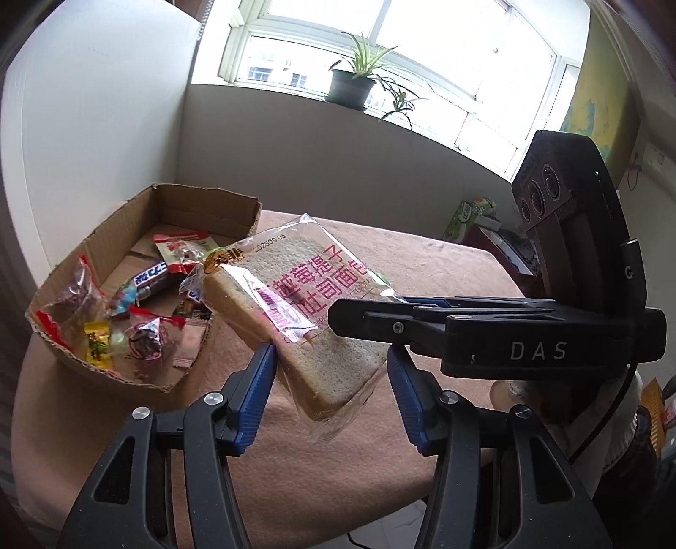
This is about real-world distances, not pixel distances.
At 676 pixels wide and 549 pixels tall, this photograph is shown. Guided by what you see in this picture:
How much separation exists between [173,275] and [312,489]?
232 millimetres

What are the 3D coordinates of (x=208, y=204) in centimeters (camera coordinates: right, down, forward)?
(-16.3, -10.1, 30.4)

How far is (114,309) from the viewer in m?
0.168

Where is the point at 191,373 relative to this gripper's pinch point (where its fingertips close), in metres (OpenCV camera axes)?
(-0.085, 0.021, 0.002)

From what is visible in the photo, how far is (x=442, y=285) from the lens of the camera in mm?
406

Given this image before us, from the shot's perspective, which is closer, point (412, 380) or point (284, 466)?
point (412, 380)

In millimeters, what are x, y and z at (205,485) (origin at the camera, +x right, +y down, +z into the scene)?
(-29, 47, 41)

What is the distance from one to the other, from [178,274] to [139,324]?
0.085 meters

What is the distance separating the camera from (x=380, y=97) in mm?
1236

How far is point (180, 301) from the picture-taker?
0.228 m

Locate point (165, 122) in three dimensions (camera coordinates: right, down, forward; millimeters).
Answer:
(-420, -396, 461)

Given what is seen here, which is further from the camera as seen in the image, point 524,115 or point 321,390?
point 524,115

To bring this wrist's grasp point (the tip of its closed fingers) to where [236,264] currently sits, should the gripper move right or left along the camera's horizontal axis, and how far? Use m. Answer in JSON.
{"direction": "left", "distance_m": 0.049}

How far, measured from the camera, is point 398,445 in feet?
0.611

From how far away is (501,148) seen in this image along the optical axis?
1.658 metres

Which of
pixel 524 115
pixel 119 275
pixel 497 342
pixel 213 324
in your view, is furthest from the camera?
pixel 524 115

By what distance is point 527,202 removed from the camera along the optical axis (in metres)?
0.112

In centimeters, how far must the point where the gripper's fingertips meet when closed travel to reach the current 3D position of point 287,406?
9.6

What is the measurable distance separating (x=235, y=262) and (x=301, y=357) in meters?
0.058

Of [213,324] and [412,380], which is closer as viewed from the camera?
[412,380]

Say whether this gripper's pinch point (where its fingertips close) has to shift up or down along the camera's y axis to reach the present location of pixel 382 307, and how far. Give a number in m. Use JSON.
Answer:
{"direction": "up", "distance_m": 0.023}

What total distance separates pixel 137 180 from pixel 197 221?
280 mm

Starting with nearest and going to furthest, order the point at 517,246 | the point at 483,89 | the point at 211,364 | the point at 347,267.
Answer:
1. the point at 347,267
2. the point at 211,364
3. the point at 517,246
4. the point at 483,89

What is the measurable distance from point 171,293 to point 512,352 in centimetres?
27.7

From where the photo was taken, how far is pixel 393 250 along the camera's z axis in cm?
43.8

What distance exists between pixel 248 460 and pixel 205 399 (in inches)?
4.64

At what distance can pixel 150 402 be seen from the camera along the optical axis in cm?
12.1
